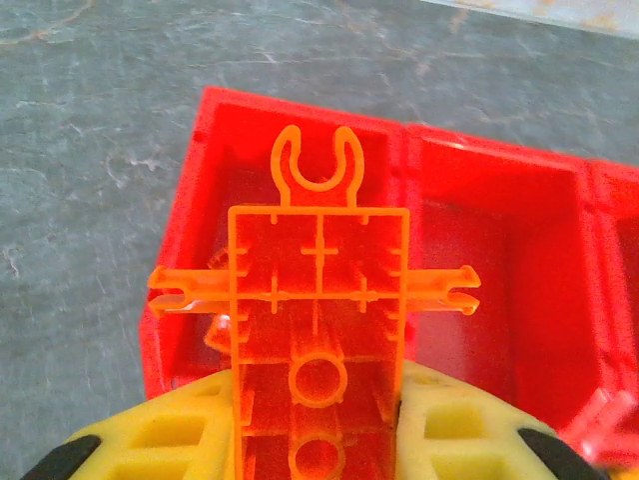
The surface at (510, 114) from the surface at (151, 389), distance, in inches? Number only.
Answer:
14.0
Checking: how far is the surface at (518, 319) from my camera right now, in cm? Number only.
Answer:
27.5
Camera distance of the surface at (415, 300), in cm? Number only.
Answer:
8.0
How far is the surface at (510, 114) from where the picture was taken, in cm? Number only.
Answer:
35.2
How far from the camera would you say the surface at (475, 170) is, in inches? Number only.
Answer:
10.1
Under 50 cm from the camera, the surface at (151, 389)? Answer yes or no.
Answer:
Yes.
